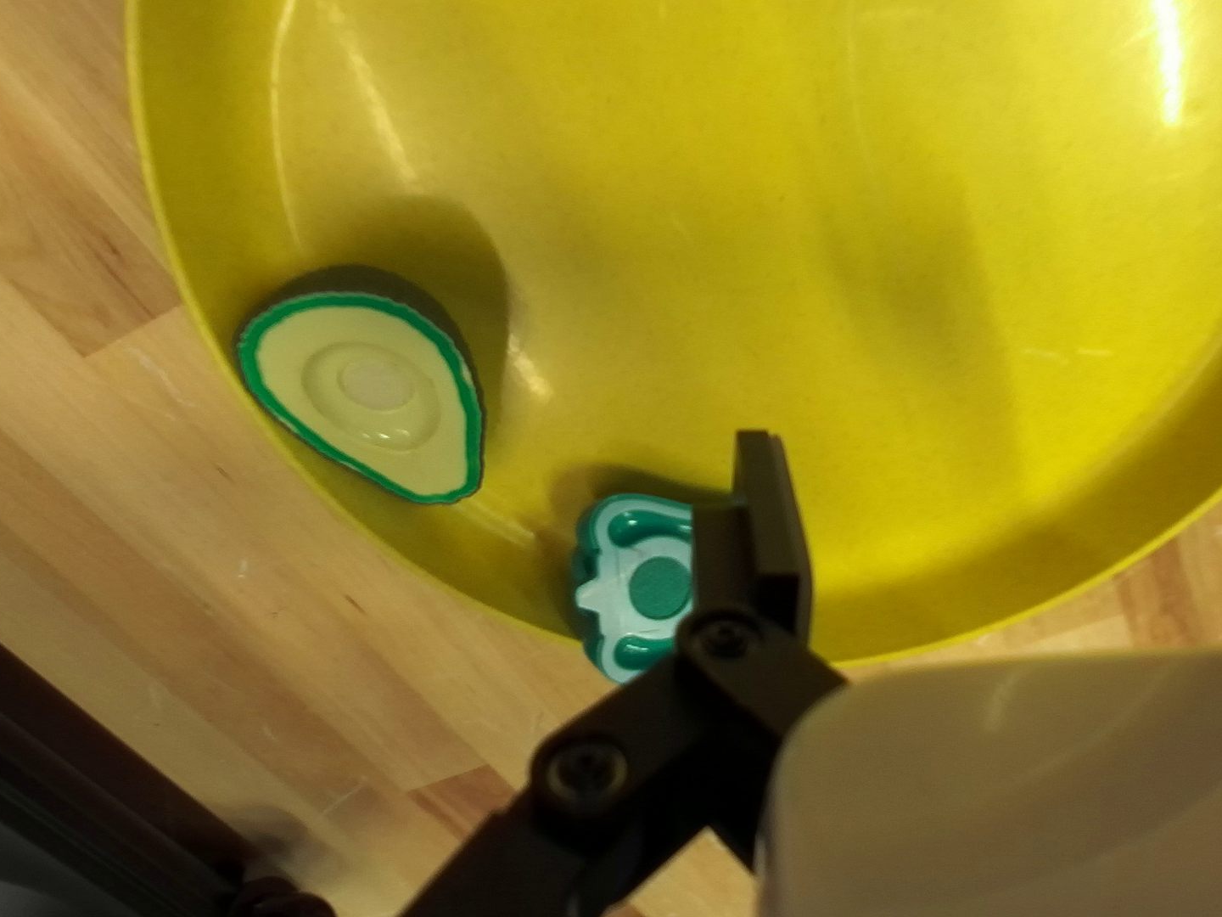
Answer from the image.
Does a 4 inches opening suffice to grasp the green-rimmed white slice at (352,355) across its width? Answer yes or no.
Yes

